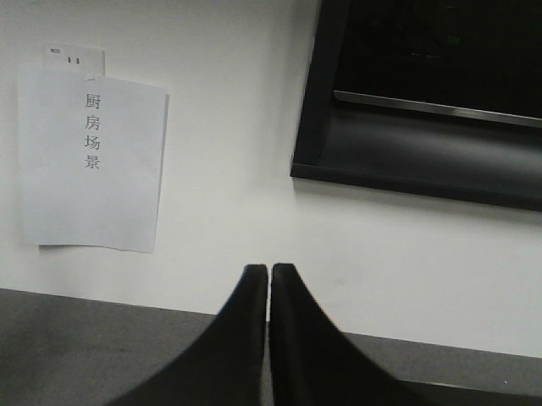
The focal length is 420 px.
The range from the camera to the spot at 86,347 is 66 cm.
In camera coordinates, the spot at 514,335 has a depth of 77 cm.
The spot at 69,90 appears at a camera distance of 63 cm.
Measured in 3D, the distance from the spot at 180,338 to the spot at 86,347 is 14 cm.
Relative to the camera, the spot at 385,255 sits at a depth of 73 cm.
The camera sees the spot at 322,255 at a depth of 73 cm.
